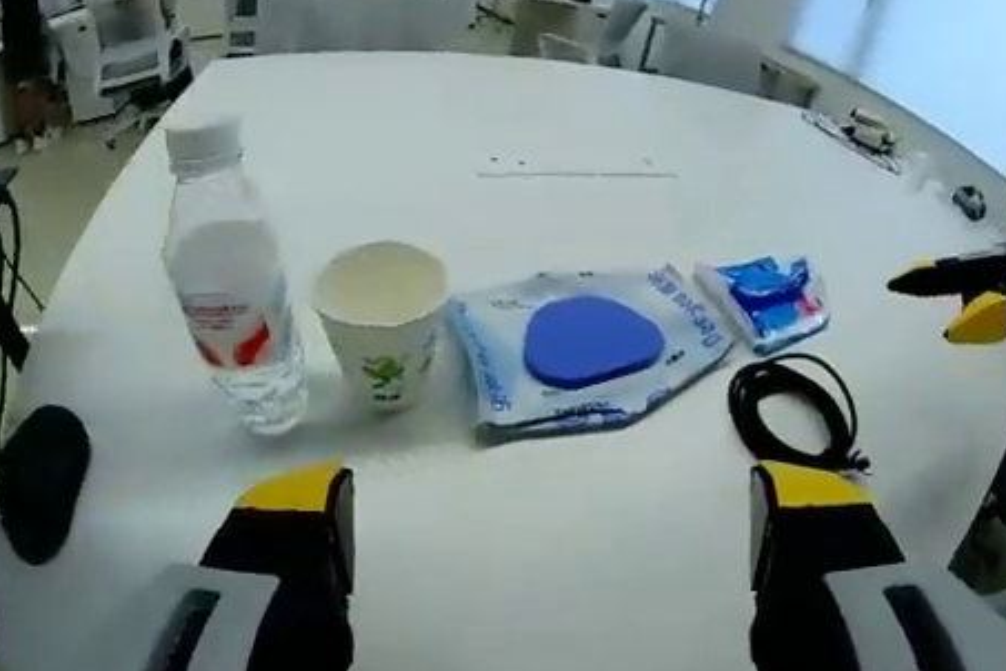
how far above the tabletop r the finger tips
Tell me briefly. To bring its tips level with the tabletop, the hand must descend 123 mm.
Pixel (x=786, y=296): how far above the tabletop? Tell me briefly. Relative to the tabletop, the height of pixel (x=786, y=296) is 18 mm.
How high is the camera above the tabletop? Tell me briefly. The lens's height over the tabletop is 236 mm.
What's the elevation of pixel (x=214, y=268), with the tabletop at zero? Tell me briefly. Relative to the tabletop, the height of pixel (x=214, y=268) is 121 mm.
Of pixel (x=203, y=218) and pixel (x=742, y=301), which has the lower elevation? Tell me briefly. The one that's lower is pixel (x=742, y=301).
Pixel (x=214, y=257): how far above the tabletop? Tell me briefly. Measured up from the tabletop, pixel (x=214, y=257) is at 125 mm.
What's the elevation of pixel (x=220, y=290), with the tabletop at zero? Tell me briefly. Relative to the tabletop, the height of pixel (x=220, y=290) is 111 mm.
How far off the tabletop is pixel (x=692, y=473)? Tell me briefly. Relative to the tabletop, the height of pixel (x=692, y=473) is 0 mm.
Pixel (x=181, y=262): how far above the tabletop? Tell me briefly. Relative to the tabletop, the height of pixel (x=181, y=262) is 123 mm.
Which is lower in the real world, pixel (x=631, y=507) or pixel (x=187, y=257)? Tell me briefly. The one that's lower is pixel (x=631, y=507).
